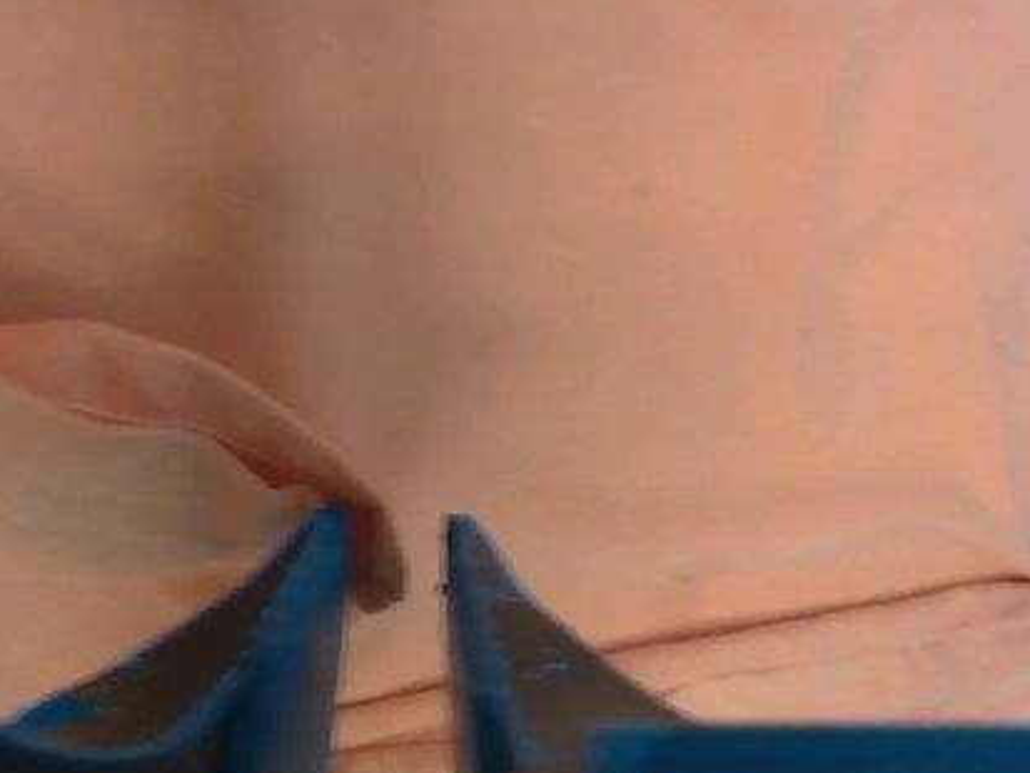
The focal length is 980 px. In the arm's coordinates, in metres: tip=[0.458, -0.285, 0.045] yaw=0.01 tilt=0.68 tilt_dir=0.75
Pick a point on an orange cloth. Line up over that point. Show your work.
Orange cloth: at (704, 200)
Going straight down, the gripper lands at: (336, 476)
Gap right in the image: about 0.080 m
Gap up in the image: about 0.037 m
Image right, in the arm's axes = (cos(yaw), sin(yaw)) = (cos(0.01), sin(0.01)) = (1.000, 0.010)
Image up, in the arm's axes = (-sin(yaw), cos(yaw)) = (-0.010, 1.000)
Move = gap right * image right + gap up * image up = 0.080 * (1.000, 0.010) + 0.037 * (-0.010, 1.000) = (0.080, 0.038) m
New position = tip + move = (0.458, -0.285) + (0.080, 0.038) = (0.538, -0.247) m
Distance to move = sqrt(0.080^2 + 0.038^2) = 0.089 m
Lined up already (within 0.02 m)? 0.089 >= 0.02, so no
